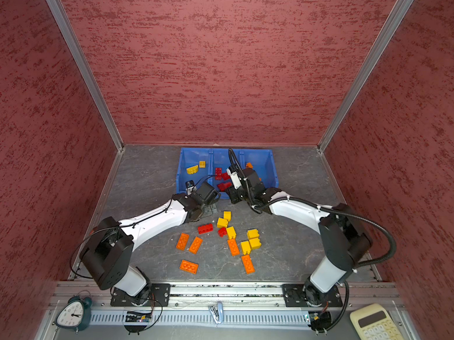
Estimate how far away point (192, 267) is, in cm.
81.1
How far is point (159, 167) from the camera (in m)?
1.14
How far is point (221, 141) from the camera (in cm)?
126.2
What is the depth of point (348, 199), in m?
1.04
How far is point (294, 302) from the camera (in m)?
0.74
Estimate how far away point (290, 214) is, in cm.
59.4
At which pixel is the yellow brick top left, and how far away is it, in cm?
(190, 170), 109.5 cm
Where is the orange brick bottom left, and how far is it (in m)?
(185, 265), 0.814 m
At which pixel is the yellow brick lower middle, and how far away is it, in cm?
(245, 245), 85.3 cm
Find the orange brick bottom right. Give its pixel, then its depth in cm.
(249, 267), 81.7 cm
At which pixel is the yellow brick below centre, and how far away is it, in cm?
(232, 233), 88.6 cm
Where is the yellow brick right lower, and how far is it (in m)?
(255, 243), 0.855 m
